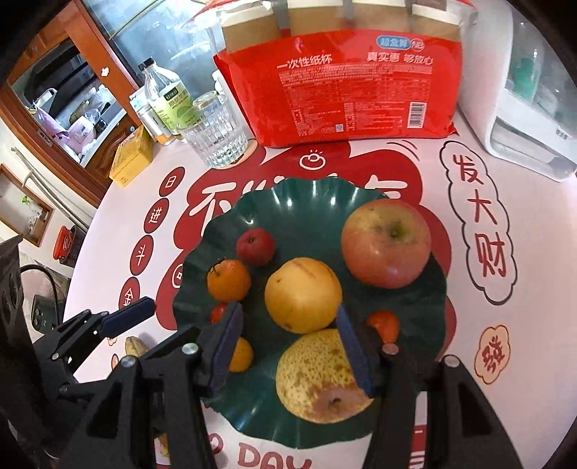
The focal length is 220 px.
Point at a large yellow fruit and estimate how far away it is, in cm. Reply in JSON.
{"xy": [303, 293], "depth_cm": 13.4}
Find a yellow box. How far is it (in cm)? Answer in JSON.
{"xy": [133, 157], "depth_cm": 35.2}
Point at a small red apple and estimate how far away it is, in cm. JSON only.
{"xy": [385, 238], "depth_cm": 13.1}
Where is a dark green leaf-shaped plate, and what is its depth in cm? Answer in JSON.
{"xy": [305, 214], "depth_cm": 21.1}
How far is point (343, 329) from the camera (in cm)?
10.0
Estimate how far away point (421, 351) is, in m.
0.130
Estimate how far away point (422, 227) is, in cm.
12.9
